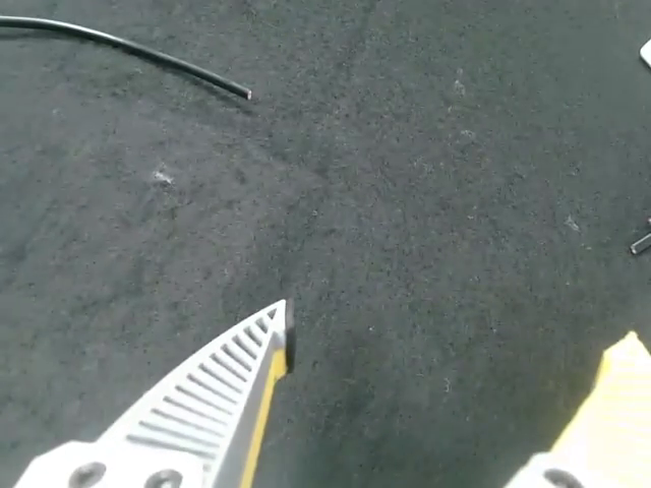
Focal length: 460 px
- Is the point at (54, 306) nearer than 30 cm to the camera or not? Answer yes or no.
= yes
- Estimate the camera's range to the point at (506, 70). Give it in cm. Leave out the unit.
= 24.4
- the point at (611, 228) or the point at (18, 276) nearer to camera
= point at (18, 276)
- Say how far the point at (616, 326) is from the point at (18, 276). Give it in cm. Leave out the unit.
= 23.1
